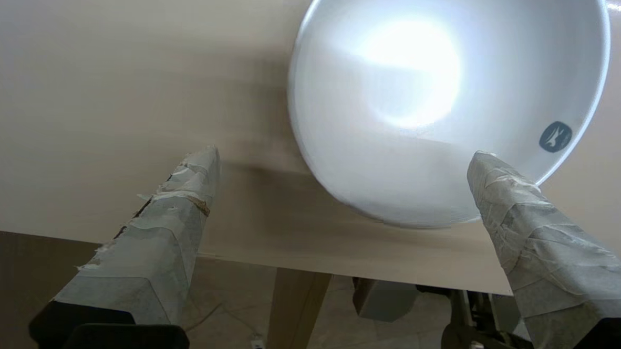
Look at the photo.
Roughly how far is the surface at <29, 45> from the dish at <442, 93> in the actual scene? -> 21.2 cm
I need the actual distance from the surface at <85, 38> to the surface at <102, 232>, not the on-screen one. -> 11.5 cm
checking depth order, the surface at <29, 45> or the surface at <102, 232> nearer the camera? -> the surface at <29, 45>
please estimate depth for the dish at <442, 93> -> 17.6 cm
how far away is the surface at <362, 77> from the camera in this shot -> 17.3 cm
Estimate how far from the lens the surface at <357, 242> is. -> 22.4 cm
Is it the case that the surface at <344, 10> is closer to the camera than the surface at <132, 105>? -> yes
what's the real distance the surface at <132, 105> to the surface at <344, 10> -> 12.2 cm
